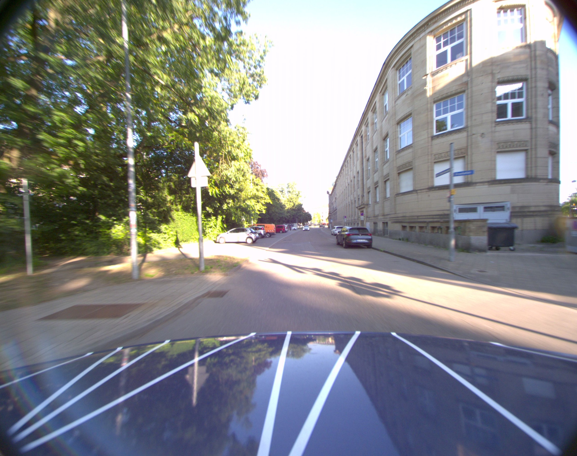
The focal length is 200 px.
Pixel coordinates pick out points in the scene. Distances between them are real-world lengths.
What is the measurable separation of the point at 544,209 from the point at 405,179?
793cm

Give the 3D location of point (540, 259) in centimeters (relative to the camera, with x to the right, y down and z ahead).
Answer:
(980, 116, 792)

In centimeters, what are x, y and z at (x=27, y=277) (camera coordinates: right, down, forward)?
(-809, 147, 627)

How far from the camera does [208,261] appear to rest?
9465 mm

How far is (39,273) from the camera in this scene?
7.24m

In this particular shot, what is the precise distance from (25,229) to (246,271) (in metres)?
7.26

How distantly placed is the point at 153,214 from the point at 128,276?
8.51m

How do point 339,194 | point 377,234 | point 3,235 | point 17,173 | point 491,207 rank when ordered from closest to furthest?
point 3,235 < point 17,173 < point 491,207 < point 377,234 < point 339,194

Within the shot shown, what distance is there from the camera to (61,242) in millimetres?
11072

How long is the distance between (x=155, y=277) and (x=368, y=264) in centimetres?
802

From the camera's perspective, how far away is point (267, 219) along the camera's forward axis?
154 ft

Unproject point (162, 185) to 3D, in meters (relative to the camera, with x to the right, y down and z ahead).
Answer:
(-9.35, -3.32, 14.91)

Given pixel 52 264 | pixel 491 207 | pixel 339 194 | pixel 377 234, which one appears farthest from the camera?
pixel 339 194

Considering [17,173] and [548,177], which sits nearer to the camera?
[17,173]

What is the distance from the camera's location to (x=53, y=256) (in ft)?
36.2

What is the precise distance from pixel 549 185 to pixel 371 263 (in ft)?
43.7

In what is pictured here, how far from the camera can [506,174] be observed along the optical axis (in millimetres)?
12717

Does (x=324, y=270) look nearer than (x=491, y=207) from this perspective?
Yes

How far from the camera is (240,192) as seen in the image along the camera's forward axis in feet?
61.3

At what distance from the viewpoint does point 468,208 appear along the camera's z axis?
13.2 m

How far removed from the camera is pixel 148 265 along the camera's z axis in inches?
329

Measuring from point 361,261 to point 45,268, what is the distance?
12953 millimetres
